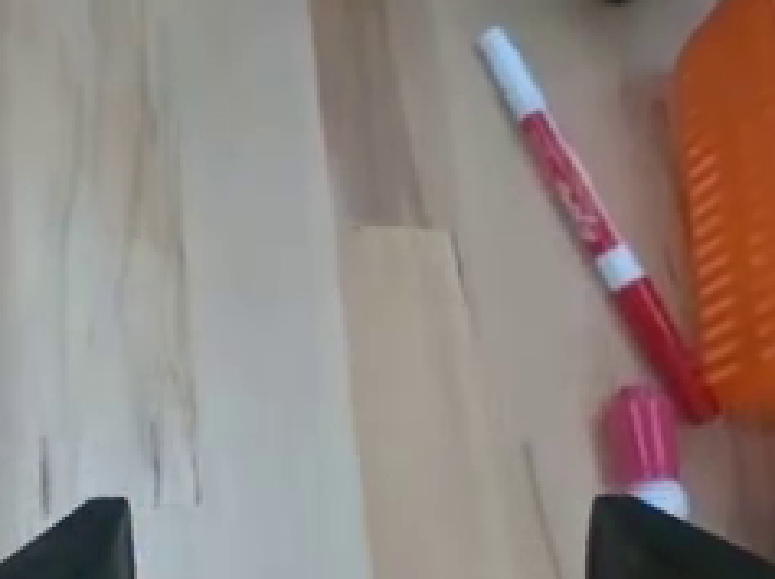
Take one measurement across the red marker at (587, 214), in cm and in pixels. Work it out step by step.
Actual size ≈ 13.5 cm
Endpoints: (485, 33), (704, 420)
Apparent size = √((704 − 485)² + (420 − 33)²) = 445 px
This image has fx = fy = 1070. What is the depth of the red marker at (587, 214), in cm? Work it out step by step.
Distance = focal length × actual size ÷ apparent size = 1070 × 13.5 ÷ 445 = 32.5 cm
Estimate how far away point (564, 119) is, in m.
0.34
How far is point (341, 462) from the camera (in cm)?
27.5
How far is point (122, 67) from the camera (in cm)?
28.6
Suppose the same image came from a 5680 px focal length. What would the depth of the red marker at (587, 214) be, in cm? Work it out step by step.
Distance = focal length × actual size ÷ apparent size = 5680 × 13.5 ÷ 445 = 172.3 cm
